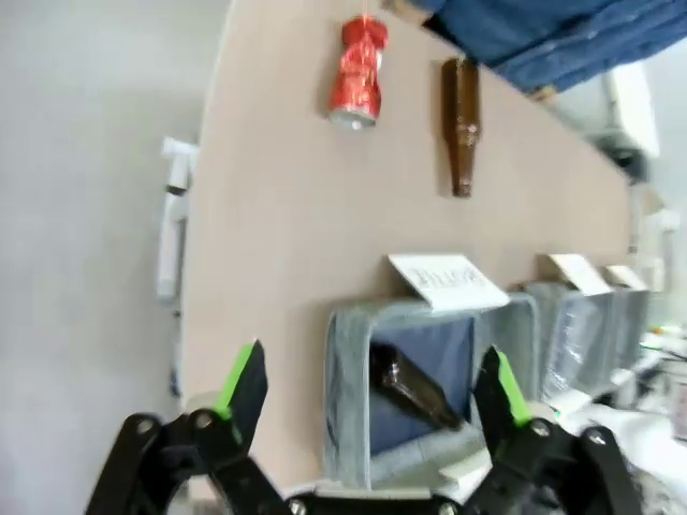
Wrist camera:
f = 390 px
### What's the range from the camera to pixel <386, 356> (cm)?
Approximately 42.6 centimeters.

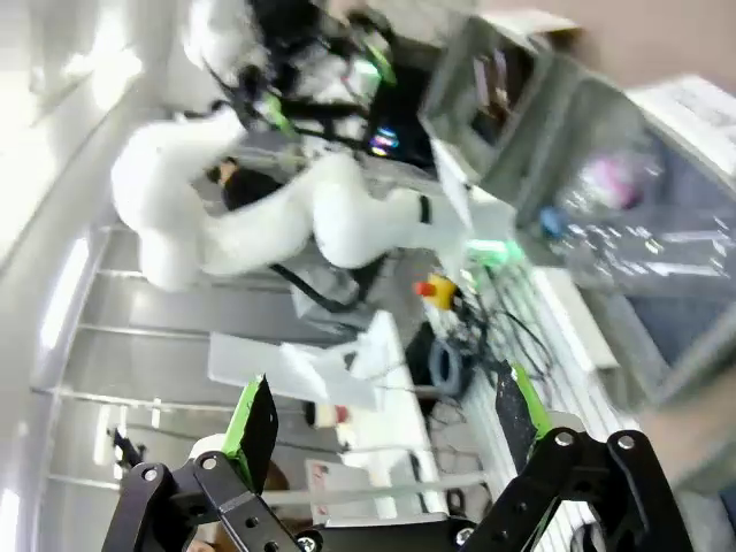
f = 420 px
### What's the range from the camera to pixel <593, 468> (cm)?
Approximately 8.6 centimeters.

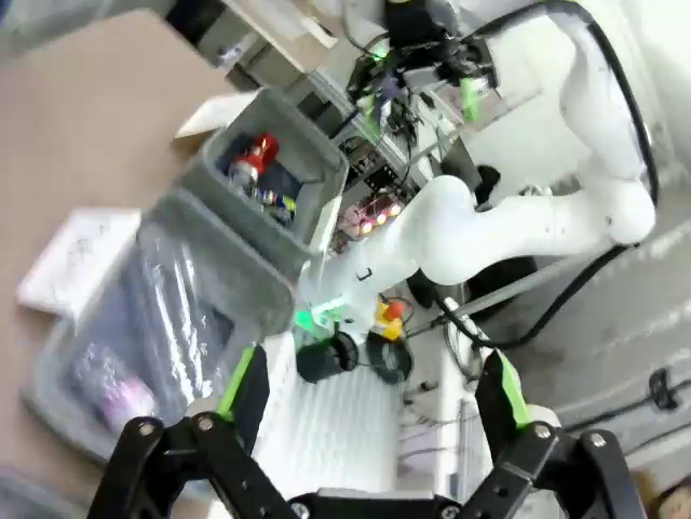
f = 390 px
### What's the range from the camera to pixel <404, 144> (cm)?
Approximately 194.3 centimeters.

